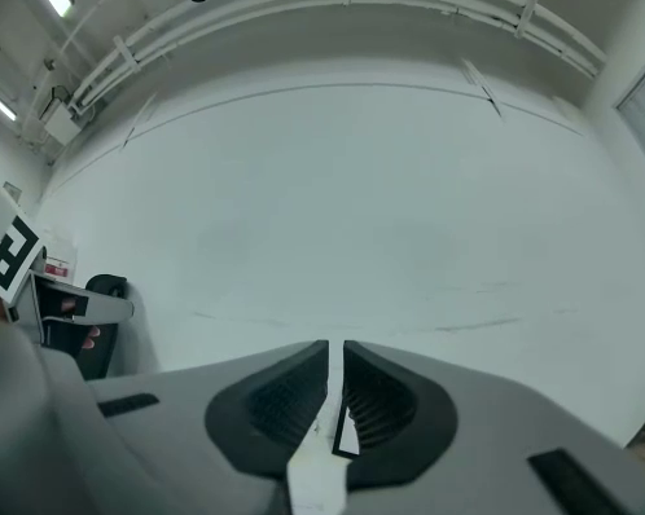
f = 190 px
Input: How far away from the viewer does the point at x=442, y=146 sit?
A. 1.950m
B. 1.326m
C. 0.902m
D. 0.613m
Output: D
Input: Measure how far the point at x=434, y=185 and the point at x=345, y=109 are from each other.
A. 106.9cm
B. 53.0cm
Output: B
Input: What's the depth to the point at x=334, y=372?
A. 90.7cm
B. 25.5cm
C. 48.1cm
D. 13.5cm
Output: C
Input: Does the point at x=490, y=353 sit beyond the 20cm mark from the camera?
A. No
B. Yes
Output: B
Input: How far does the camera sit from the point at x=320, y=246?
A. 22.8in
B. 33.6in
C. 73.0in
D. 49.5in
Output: A
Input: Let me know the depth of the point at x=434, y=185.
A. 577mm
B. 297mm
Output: A
